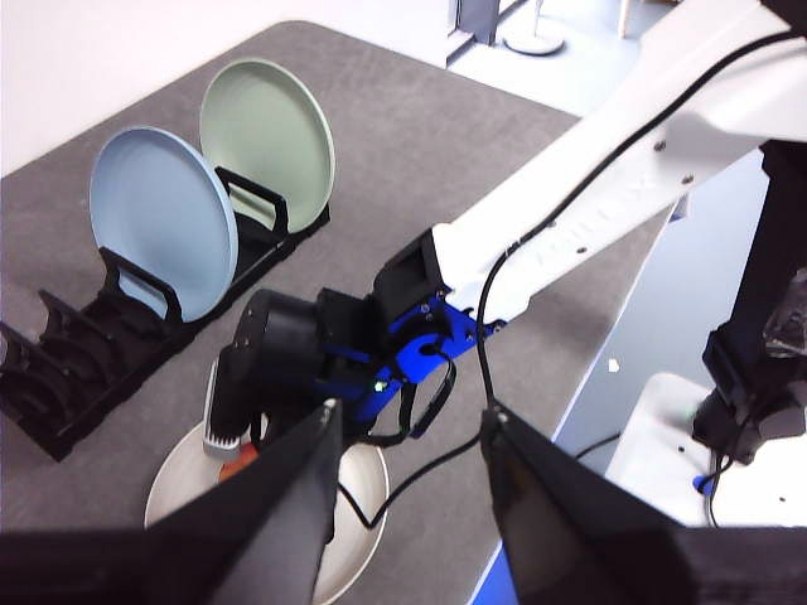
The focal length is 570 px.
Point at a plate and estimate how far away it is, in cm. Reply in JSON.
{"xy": [265, 131], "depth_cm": 68.6}
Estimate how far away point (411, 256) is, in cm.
35.8
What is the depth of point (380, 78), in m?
0.993
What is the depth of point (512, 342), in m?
0.639
